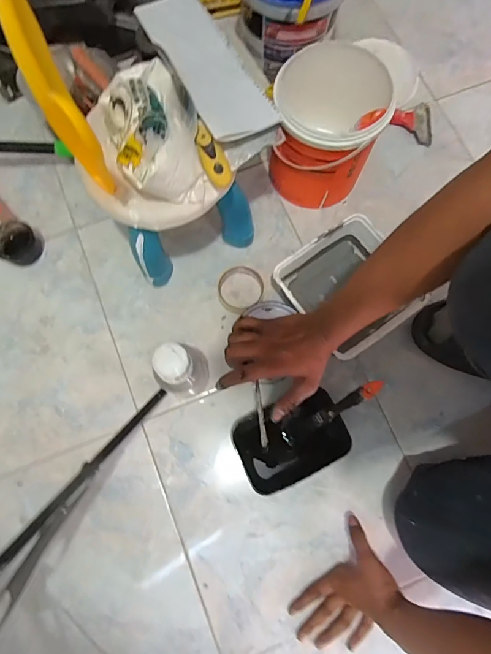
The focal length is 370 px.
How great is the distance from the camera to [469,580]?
44.9cm

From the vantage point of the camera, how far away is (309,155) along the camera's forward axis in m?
0.61

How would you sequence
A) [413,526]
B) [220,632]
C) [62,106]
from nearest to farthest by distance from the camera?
1. [62,106]
2. [413,526]
3. [220,632]

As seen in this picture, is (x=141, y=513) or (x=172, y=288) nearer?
(x=141, y=513)

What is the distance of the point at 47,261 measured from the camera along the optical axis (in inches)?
27.51

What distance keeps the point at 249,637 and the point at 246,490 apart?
211mm

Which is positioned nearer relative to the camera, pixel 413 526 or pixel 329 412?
pixel 413 526

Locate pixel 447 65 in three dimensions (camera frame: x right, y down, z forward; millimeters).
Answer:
(431, -558, 836)

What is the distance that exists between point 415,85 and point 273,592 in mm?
1004

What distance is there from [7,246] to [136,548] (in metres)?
0.57

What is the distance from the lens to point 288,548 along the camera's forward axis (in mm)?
585

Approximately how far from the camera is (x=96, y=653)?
0.53 m

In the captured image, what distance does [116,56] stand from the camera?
80.1cm

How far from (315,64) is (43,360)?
657 millimetres

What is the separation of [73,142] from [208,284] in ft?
1.02

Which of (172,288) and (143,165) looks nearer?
(143,165)

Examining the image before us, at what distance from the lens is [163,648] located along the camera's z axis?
53.9cm

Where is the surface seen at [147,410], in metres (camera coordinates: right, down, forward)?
(-0.168, 0.142, 0.628)

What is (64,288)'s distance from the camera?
68.8 cm

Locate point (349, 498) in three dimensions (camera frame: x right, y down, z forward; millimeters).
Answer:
(170, 282, 612)

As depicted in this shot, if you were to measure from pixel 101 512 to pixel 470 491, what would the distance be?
53.5 cm

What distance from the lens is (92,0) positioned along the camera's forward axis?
0.70 m

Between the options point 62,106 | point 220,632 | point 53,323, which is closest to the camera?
point 62,106
